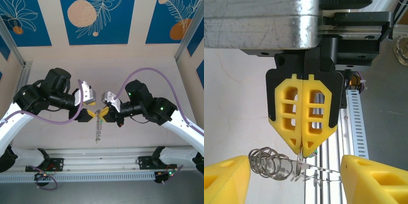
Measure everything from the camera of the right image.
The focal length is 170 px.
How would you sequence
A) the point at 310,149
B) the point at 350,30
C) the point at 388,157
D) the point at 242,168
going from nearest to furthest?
the point at 242,168, the point at 350,30, the point at 310,149, the point at 388,157

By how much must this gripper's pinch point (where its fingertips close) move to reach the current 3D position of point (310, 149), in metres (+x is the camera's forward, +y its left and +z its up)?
(0.035, -0.010, -0.001)

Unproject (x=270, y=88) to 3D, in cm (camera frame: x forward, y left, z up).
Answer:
(11.7, 2.5, 0.9)

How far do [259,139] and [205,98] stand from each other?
0.218m

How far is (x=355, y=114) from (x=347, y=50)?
0.427m

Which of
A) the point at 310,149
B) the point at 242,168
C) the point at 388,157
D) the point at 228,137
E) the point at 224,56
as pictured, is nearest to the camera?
the point at 242,168

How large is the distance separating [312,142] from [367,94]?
0.487m

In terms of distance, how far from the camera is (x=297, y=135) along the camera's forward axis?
0.126 meters

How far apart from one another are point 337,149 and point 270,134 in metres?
0.193

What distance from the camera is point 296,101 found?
4.58 inches

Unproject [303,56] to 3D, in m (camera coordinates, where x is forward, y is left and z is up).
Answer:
(0.109, 0.002, 0.030)

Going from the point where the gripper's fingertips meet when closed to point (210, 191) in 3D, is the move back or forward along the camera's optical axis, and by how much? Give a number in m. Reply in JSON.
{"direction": "back", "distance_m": 0.037}

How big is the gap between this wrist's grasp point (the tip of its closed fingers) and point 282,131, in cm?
3.7

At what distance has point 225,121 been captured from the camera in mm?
466

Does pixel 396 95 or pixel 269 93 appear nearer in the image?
pixel 269 93

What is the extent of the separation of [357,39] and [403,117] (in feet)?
1.678

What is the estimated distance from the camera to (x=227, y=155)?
0.425m

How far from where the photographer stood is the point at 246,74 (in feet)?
1.809

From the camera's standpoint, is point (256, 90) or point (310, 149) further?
point (256, 90)

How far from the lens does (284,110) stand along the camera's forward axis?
4.89 inches

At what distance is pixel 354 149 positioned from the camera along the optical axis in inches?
18.75

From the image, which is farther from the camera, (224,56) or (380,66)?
(380,66)

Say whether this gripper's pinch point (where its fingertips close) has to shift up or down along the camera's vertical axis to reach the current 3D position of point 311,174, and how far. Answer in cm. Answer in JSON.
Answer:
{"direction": "down", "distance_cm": 15.2}

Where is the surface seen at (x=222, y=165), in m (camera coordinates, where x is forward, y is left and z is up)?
(0.076, 0.039, -0.030)

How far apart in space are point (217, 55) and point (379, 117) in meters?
0.586

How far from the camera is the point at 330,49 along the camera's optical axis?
104 millimetres

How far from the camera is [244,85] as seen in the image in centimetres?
53.0
